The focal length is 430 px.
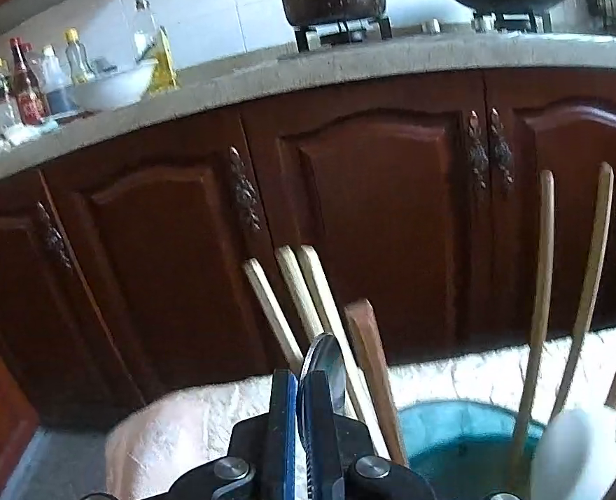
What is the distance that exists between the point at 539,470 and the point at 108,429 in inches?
44.57

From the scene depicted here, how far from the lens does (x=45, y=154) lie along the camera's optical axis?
2.199 feet

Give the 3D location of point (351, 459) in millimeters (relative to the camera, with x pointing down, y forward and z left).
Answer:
(44, 83, -9)

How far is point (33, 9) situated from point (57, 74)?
0.329 metres

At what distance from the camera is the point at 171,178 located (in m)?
0.710

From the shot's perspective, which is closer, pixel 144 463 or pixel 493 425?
pixel 493 425

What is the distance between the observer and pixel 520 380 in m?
0.288

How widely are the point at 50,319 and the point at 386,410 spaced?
922 mm

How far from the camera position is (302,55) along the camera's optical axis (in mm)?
673

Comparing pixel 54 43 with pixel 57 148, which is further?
pixel 54 43

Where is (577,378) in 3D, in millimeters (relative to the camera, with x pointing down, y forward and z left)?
(96, 279, -212)

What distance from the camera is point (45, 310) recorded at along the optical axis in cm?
83.2

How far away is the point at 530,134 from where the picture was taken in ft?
2.172

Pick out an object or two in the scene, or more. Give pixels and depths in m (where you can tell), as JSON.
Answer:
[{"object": "teal glass cup", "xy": [449, 428]}, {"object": "white spoon bowl", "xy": [582, 456], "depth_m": 0.135}, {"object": "metal spoon", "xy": [327, 368]}, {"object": "dark brown stick", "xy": [372, 358], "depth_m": 0.161}]

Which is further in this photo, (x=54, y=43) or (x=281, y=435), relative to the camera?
(x=54, y=43)

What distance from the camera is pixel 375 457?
3.11 inches

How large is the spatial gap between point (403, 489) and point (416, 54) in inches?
25.63

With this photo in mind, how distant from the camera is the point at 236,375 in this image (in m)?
0.901
